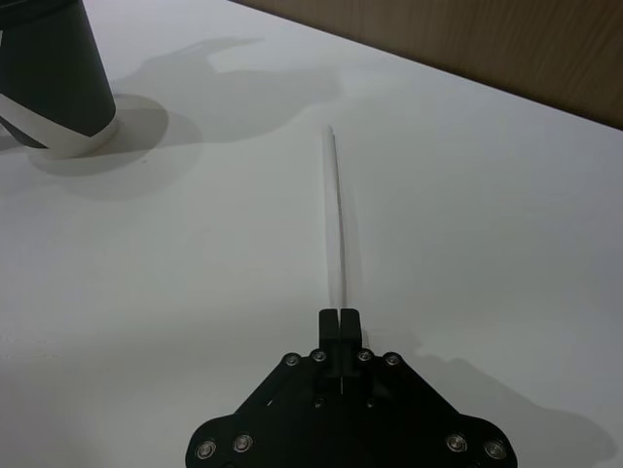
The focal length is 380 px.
Does the cup at (50, 78) fall at a range of less than 10 centimeters from the camera? True or false?

False

Does the straw at (337, 214) fall at a range of less than 30 centimeters from the camera? True or false?

True

Does the spot at (338, 41) fall at a range of less than 59 centimeters from the camera? True or false?

True

Does the spot at (65, 370) fall at a range of less than 8.4 centimeters from the camera? True or false?

False

Does the spot at (435, 270) fall at a range of less than 10 centimeters from the camera? True or false?

False

Does the spot at (216, 315) fall at a range of less than 8.3 centimeters from the camera? True or false?

False

Range to the spot at (463, 113)? Round it.

29 centimeters

Checking: how far is the spot at (413, 83) from my camera right now? Round it.

31 centimeters

